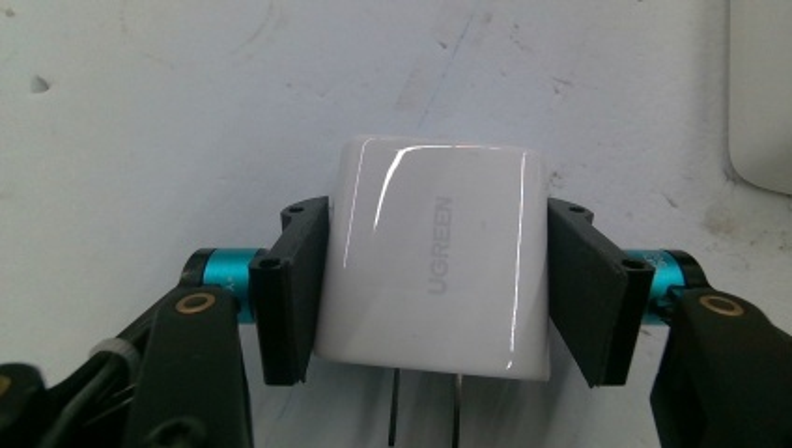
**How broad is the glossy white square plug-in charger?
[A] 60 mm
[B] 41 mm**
B

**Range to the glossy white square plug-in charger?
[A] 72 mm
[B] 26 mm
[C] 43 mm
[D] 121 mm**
A

